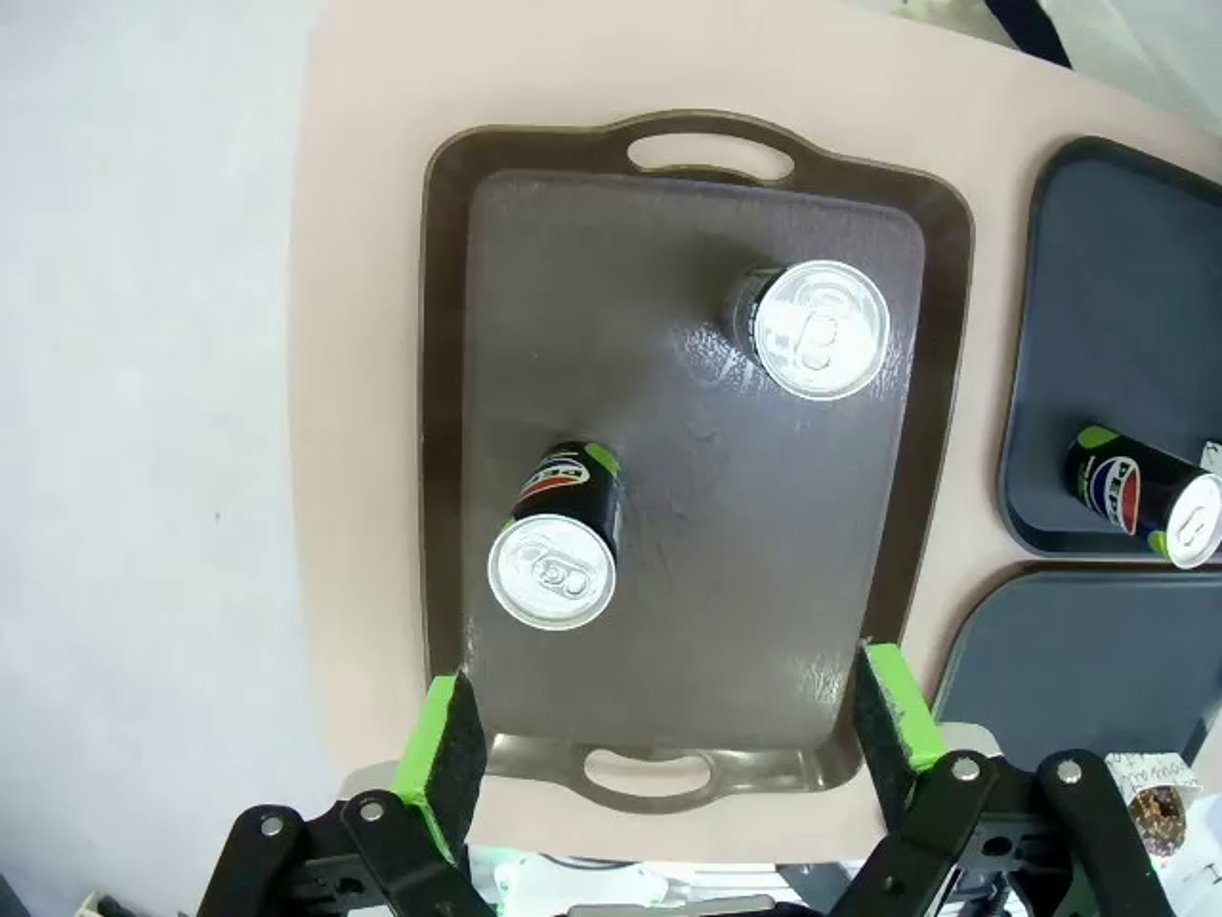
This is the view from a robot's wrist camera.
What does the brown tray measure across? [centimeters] 28.5 cm
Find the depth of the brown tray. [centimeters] 35.1 cm
